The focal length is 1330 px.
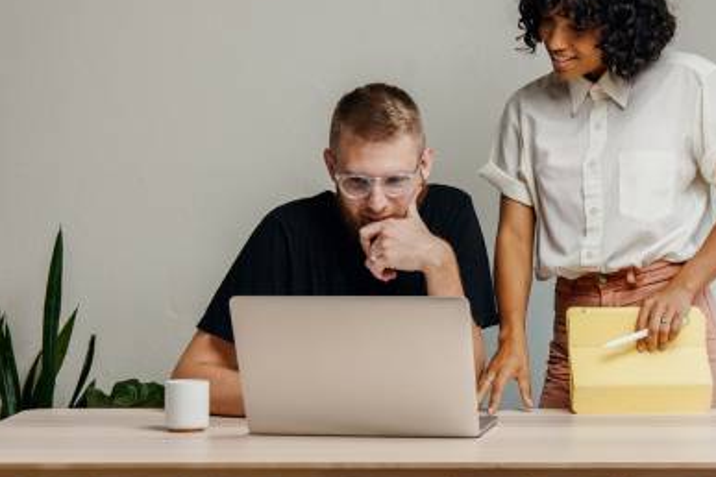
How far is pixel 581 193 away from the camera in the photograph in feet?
9.18

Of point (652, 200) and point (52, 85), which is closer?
point (652, 200)

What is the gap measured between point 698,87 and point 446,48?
917mm

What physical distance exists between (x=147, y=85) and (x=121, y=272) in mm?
499

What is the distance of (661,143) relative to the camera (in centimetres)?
276

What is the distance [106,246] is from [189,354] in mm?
1016

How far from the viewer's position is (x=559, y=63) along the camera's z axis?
273 centimetres

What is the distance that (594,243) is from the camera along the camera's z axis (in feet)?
9.12

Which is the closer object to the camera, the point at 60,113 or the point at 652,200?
the point at 652,200

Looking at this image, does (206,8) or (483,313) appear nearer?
(483,313)

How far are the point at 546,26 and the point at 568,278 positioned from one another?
0.54 meters

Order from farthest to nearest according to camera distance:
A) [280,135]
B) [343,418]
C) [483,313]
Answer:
[280,135] → [483,313] → [343,418]

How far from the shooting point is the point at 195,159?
11.6 ft

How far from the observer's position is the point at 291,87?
353 centimetres

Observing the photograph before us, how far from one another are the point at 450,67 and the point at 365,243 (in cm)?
113

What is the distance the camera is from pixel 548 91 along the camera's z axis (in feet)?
9.37

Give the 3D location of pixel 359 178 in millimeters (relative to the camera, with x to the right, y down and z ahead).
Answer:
(4, -111, 2464)

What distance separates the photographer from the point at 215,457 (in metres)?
1.99

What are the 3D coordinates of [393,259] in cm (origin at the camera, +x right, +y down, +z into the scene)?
(7, 4, 250)

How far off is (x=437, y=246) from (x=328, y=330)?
0.50 metres

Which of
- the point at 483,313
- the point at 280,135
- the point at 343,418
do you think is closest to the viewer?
the point at 343,418

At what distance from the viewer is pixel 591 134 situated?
110 inches

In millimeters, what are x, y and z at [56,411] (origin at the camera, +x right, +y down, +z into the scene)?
(-575, 330, 2590)
